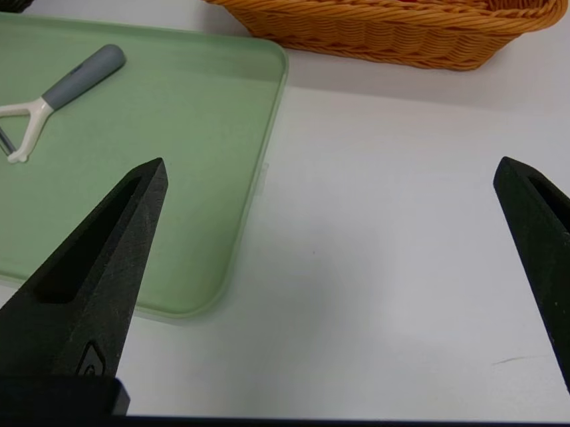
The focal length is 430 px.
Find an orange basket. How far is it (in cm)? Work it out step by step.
Position in the image: (449, 36)
Opposite edges: (227, 8), (566, 8)
Size in the image = 566 - 227 = 339 px
Actual size ≈ 25.6 cm
Distance from the camera = focal length * actual size / size in the image = 430 * 25.6 / 339 = 32.5 cm
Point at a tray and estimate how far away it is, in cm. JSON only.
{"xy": [183, 108], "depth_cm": 39.8}
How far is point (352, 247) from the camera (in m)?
0.328
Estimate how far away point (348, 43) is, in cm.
39.2
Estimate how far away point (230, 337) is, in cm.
30.4
